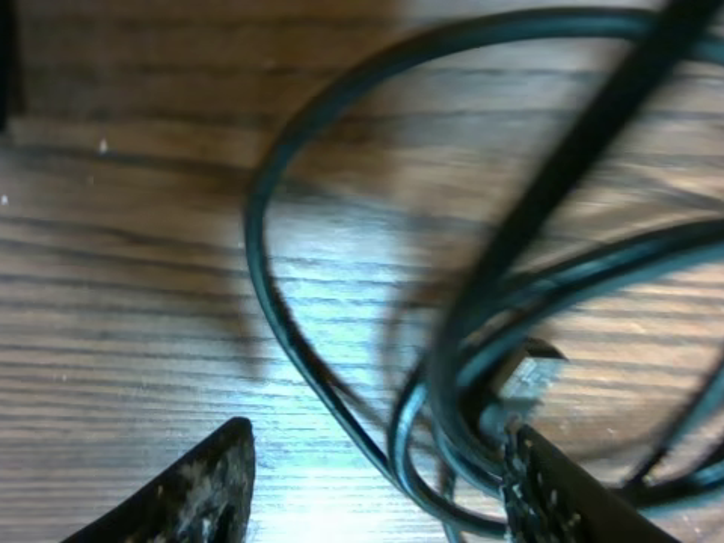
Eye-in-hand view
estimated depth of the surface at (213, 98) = 7.5 cm.
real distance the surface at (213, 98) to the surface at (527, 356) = 7.6 cm.
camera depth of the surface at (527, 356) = 10.0 cm.
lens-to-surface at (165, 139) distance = 7.8 cm.
